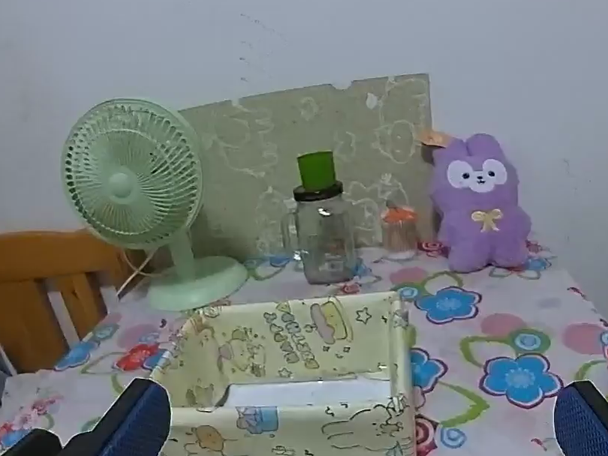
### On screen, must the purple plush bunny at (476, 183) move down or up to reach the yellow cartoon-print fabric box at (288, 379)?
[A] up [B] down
B

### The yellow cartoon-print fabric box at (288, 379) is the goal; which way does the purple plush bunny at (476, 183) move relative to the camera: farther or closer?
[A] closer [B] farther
A

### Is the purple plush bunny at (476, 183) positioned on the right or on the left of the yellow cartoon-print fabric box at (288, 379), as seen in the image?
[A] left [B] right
B

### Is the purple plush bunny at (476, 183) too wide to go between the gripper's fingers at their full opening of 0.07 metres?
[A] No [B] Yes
B

